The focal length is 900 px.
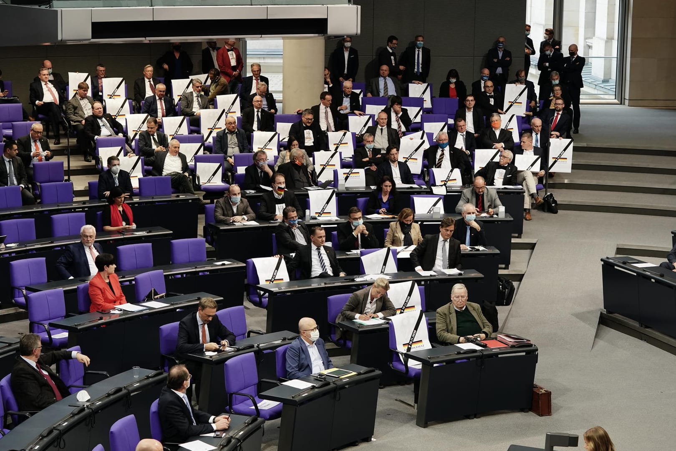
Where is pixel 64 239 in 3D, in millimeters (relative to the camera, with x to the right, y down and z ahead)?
(-3191, 168, 10539)

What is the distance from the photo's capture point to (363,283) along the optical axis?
32.7ft

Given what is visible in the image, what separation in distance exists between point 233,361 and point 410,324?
2089mm

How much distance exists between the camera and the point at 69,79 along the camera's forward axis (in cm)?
1644

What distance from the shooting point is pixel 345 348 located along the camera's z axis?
9.39 metres

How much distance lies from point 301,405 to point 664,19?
17.1 meters

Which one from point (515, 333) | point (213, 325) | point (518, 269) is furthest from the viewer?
point (518, 269)

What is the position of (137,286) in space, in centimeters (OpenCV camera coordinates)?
(-208, 63, 937)

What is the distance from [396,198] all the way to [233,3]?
357 centimetres

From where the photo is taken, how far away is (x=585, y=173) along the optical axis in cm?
1606

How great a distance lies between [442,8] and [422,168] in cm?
614

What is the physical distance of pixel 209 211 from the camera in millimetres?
11727

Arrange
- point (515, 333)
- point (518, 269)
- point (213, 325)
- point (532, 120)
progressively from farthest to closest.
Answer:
1. point (532, 120)
2. point (518, 269)
3. point (515, 333)
4. point (213, 325)

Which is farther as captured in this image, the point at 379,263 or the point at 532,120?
the point at 532,120

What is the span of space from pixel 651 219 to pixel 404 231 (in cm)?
511

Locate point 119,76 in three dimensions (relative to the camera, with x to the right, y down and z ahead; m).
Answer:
(-4.53, -3.10, 18.73)

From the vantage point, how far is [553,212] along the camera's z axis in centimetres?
1448

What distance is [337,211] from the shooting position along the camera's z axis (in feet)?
41.1

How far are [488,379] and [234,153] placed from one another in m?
6.61

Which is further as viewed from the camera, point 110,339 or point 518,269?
point 518,269

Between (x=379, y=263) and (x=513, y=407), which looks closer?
(x=513, y=407)

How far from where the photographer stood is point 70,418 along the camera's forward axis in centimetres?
652

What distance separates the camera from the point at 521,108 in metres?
17.1
